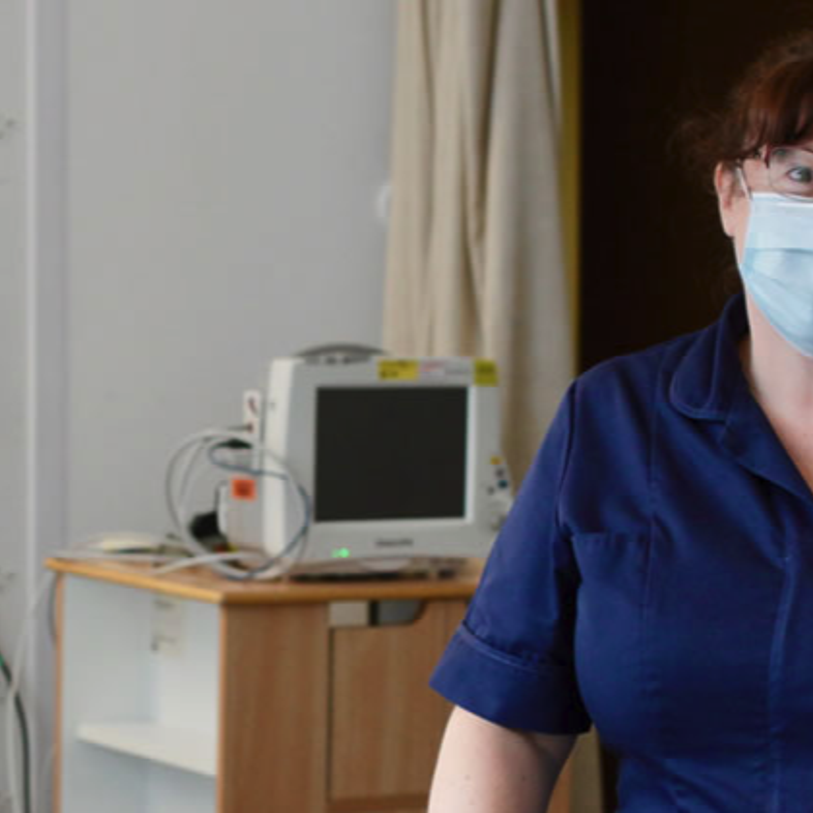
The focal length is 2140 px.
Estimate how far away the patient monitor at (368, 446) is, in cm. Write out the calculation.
Edge pixels: (260, 479), (510, 479)
Physical size ≈ 33.2 cm
Size in the image = 510 - 260 = 250 px
Distance from the camera = focal length × physical size / size in the image = 2140 × 33.2 / 250 = 284.2 cm
